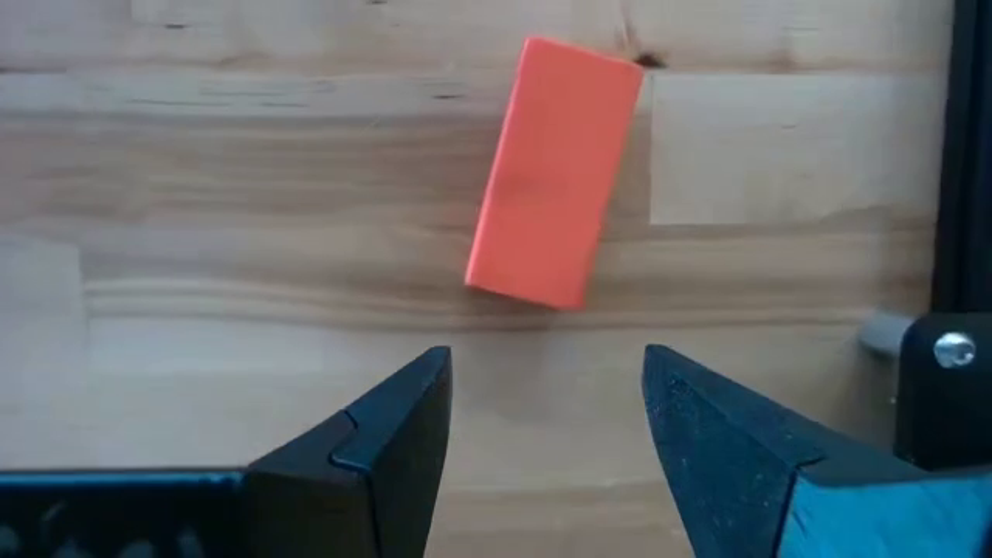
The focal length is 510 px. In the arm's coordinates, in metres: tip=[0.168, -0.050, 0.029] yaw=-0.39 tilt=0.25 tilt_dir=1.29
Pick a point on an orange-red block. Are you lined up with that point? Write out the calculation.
Orange-red block: at (574, 99)
Spot straight below the gripper: (545, 327)
Gap right in the image ≈ 0.005 m
Gap up in the image ≈ 0.061 m
Image right, in the arm's axes = (cos(yaw), sin(yaw)) = (cos(-0.39), sin(-0.39)) = (0.925, -0.380)
Image up, in the arm's axes = (-sin(yaw), cos(yaw)) = (0.380, 0.925)
Move = gap right × image right + gap up × image up = 0.005 × (0.925, -0.380) + 0.061 × (0.380, 0.925) = (0.028, 0.055) m
New position = tip + move = (0.168, -0.050) + (0.028, 0.055) = (0.196, 0.005) m
Length of the move = √(0.028² + 0.055²) = 0.062 m
Lined up (within 0.02 m)? 0.062 ≥ 0.02, so no
